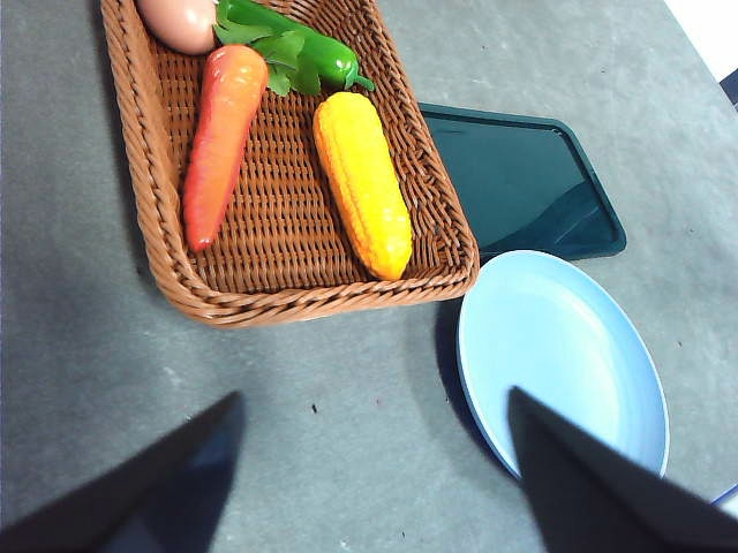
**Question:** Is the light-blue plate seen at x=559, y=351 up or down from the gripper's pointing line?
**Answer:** Go down.

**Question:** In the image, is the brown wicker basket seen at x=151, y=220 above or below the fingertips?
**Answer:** The brown wicker basket seen at x=151, y=220 appears above the fingertips in the image.

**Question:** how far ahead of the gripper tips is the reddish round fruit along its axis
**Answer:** I'd say 26.9 centimetres.

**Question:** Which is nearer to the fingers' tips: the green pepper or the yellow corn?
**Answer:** Closer one's the yellow corn.

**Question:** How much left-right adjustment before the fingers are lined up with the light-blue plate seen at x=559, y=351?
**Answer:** 14.7 centimetres right, approximately.

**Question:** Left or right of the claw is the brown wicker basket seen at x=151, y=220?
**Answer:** Left for the brown wicker basket.

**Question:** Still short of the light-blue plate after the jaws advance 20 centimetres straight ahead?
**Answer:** Yes.

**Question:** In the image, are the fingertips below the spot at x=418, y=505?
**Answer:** No.

